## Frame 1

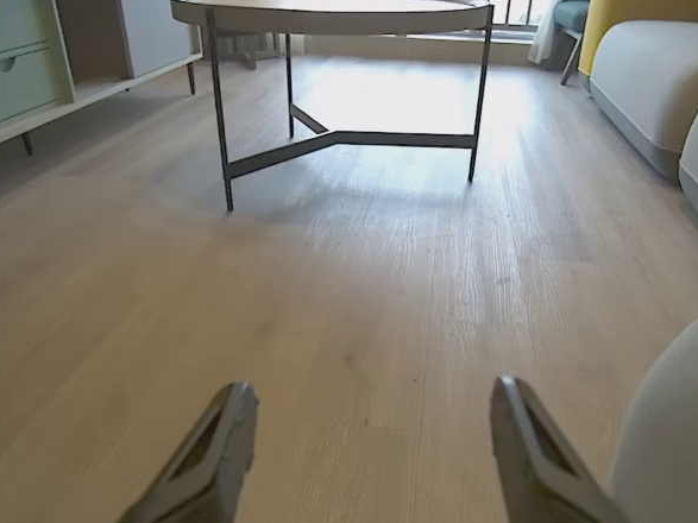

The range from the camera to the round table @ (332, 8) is 1325 mm.
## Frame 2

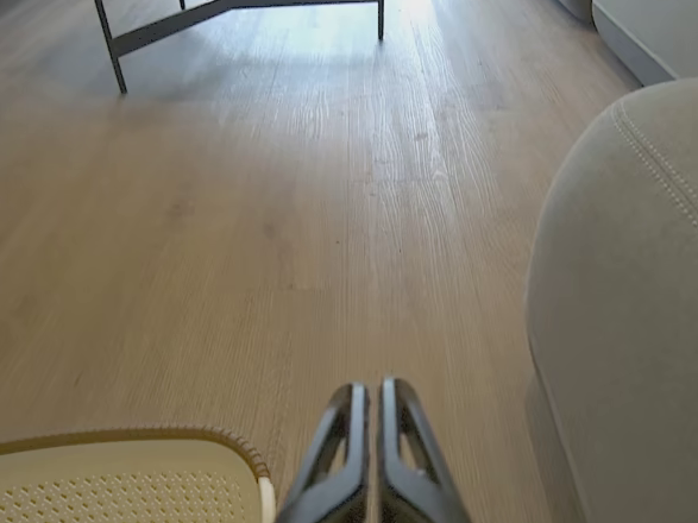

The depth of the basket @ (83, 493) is 439 mm.
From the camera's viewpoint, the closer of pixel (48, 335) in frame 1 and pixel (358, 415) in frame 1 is pixel (358, 415) in frame 1.
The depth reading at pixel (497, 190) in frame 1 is 1610 mm.
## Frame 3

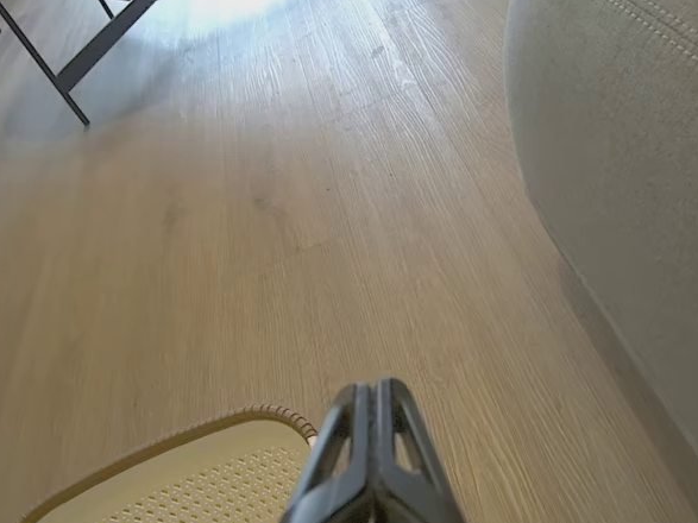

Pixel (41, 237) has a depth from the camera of 1135 mm.
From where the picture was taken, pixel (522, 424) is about 535 mm away.
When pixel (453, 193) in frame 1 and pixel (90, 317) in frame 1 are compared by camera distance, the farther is pixel (453, 193) in frame 1.
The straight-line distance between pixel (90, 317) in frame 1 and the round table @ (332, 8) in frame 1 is 822 mm.
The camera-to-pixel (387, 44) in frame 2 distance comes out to 1591 mm.
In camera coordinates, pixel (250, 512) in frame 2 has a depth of 422 mm.
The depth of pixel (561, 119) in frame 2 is 1209 mm.
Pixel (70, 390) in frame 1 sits 899 mm from the camera.
